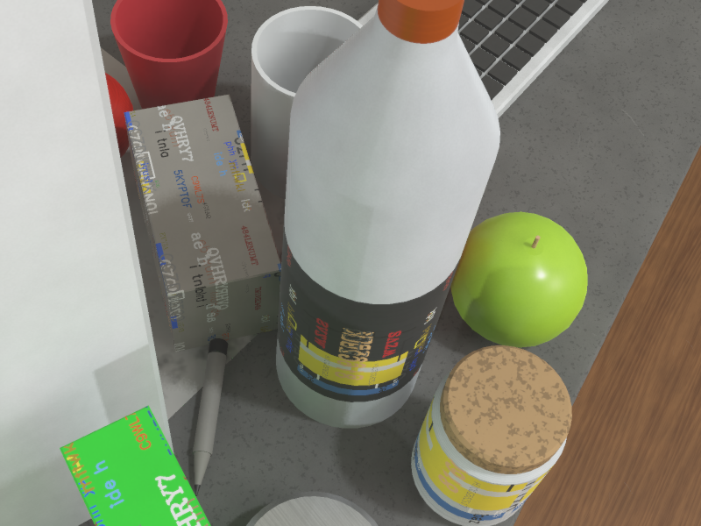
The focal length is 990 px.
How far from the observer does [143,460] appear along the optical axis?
38.1 cm

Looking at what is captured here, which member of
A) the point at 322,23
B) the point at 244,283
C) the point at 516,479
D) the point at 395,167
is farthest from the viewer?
the point at 322,23

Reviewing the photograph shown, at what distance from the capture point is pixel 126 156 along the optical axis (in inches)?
26.48

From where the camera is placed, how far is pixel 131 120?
0.598 metres

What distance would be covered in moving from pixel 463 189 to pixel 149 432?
15.7 cm

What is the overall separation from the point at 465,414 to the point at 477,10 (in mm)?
379

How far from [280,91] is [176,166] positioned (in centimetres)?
7.6

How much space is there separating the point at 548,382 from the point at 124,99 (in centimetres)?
32.5

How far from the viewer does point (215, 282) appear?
21.50 inches

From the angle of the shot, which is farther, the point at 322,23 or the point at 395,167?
the point at 322,23

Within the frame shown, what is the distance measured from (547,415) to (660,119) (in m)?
0.331

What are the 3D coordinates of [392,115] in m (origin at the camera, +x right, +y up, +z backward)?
(0.016, 0.055, -0.368)

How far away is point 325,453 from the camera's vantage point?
22.72 inches

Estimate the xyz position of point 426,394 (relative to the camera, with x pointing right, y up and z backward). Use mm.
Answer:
(46, -81, -602)

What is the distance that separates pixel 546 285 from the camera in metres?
0.566

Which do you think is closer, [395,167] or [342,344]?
[395,167]

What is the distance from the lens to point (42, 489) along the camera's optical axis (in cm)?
47.7

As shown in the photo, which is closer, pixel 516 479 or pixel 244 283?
pixel 516 479

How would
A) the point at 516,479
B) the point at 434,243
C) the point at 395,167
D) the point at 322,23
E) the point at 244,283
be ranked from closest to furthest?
the point at 395,167
the point at 434,243
the point at 516,479
the point at 244,283
the point at 322,23

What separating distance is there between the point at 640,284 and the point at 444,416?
103.1 cm

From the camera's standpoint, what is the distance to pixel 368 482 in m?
0.570

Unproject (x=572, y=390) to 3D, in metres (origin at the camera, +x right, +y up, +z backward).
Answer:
(0.138, -0.079, -0.612)

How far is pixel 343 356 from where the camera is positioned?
0.504 meters
